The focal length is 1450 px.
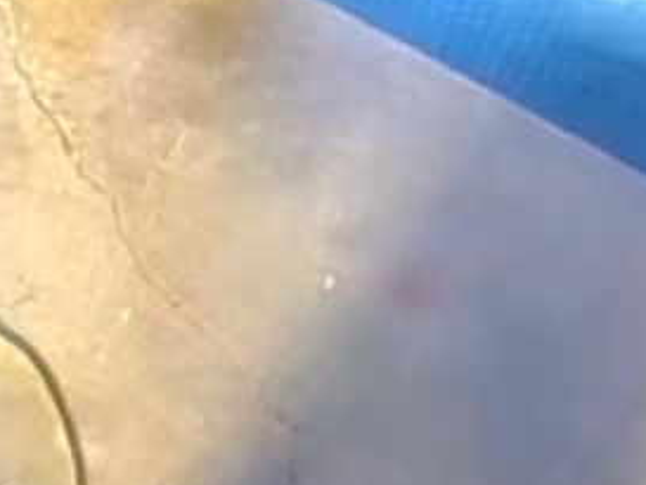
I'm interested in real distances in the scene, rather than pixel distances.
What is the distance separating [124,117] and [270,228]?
0.210 meters

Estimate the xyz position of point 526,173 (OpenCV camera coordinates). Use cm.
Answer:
(19.9, -6.8, 153.2)

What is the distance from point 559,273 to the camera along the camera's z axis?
4.841ft

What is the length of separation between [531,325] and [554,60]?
644 millimetres

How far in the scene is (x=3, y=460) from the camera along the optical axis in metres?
1.368

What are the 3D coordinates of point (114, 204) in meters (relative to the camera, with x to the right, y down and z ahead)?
(-0.219, -0.041, 1.535)

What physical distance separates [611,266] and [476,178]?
15.9 centimetres

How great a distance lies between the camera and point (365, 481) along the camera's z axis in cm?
142.0

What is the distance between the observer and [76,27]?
163.3cm

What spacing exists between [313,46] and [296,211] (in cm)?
21.8

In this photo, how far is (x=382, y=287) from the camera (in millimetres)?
1521

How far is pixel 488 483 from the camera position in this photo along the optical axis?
143.4 centimetres

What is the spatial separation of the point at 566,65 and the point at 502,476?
67.1 cm

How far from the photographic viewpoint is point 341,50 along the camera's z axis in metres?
1.678

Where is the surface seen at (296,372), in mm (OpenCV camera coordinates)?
(-27, 130, 1472)

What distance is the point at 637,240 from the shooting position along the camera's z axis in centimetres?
149.6

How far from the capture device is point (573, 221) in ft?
4.883

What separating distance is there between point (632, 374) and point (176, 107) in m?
0.550
